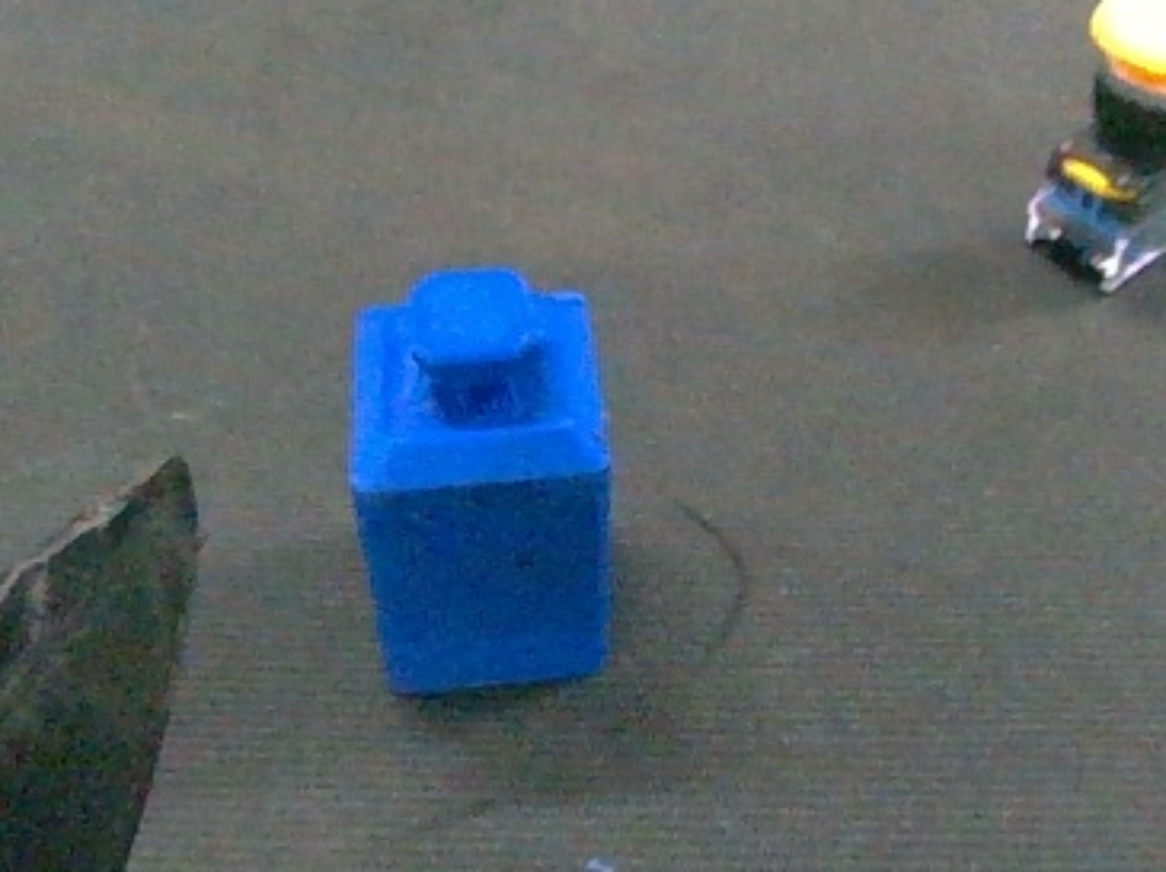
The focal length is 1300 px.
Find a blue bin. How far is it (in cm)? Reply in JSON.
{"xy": [480, 461], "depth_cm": 22.6}
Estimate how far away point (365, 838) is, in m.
0.244
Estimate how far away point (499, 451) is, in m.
0.227
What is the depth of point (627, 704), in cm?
26.6
